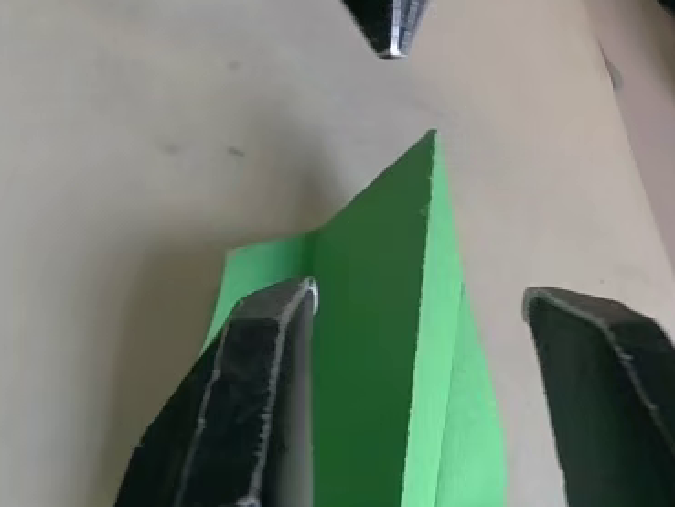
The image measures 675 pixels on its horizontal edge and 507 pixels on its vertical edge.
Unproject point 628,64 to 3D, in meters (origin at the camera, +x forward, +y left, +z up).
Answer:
(0.416, -0.175, 0.113)

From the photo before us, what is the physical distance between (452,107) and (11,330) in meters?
0.177

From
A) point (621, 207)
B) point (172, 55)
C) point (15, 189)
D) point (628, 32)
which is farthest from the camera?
point (628, 32)

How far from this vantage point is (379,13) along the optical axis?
169 mm

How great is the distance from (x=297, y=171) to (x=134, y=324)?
71 mm

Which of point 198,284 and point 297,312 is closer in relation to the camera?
point 297,312

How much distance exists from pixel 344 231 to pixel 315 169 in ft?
0.139

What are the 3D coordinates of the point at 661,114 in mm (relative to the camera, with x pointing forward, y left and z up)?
(411, -192, 82)

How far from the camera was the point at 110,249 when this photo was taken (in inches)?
6.81

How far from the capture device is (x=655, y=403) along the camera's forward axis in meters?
0.068

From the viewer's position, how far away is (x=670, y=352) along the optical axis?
0.074 m

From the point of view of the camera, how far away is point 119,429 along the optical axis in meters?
0.161

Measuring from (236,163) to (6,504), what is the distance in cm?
10.2

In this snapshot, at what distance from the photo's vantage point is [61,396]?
15.6cm

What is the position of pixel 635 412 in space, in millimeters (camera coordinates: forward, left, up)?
(70, -29, -16)

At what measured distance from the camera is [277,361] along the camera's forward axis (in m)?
0.075

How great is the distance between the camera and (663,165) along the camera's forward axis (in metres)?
0.376

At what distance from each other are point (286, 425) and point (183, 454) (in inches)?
0.43

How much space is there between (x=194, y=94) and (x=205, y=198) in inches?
1.33

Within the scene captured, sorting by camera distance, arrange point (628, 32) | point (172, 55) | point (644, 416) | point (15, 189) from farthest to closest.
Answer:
1. point (628, 32)
2. point (172, 55)
3. point (15, 189)
4. point (644, 416)

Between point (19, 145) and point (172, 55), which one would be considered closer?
point (19, 145)

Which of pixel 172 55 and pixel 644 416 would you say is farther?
pixel 172 55

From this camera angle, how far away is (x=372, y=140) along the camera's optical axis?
0.796ft
